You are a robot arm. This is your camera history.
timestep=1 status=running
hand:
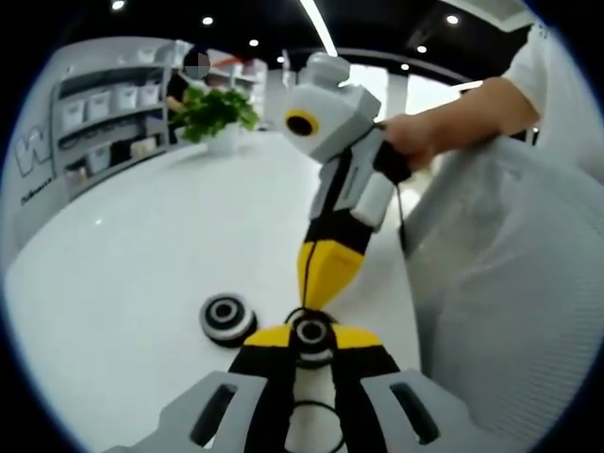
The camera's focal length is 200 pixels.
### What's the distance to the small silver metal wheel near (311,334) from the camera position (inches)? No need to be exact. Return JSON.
{"result_in": 5}

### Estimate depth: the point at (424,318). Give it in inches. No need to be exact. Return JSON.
{"result_in": 7}

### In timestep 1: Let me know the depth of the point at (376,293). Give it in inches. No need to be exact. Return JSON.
{"result_in": 7}

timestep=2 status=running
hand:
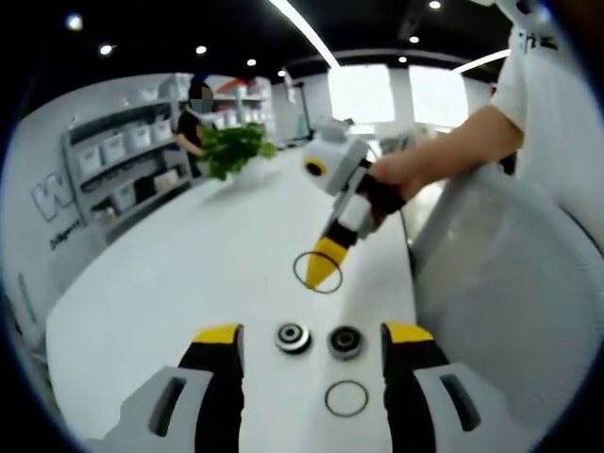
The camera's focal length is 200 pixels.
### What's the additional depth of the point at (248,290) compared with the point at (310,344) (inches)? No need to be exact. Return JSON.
{"result_in": 4}

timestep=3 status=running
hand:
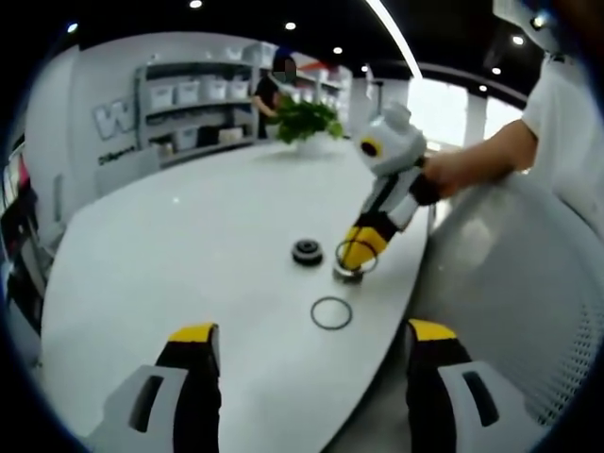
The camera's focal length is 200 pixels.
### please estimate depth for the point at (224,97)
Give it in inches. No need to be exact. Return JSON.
{"result_in": 71}

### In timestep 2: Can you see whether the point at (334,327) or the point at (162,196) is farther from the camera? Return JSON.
{"result": "point at (162,196)"}

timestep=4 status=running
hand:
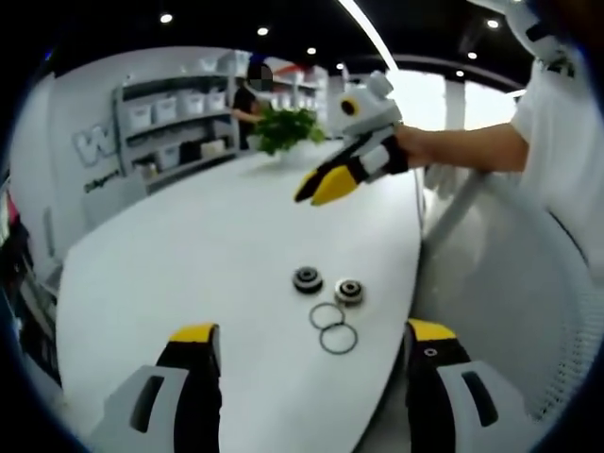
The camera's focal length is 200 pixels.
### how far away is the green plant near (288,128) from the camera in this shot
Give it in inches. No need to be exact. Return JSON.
{"result_in": 31}

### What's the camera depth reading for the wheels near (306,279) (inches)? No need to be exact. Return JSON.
{"result_in": 11}

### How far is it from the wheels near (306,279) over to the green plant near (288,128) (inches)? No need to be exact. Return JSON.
{"result_in": 29}

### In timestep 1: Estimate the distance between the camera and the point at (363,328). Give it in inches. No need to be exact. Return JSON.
{"result_in": 6}

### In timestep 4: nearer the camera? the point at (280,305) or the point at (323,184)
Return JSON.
{"result": "point at (323,184)"}

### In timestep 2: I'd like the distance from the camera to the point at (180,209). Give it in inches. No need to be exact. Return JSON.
{"result_in": 32}

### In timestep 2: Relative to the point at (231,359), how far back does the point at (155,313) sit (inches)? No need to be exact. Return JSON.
{"result_in": 8}

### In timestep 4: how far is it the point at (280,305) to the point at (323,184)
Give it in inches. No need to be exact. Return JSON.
{"result_in": 7}

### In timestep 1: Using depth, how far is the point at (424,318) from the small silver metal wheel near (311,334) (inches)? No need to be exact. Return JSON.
{"result_in": 6}

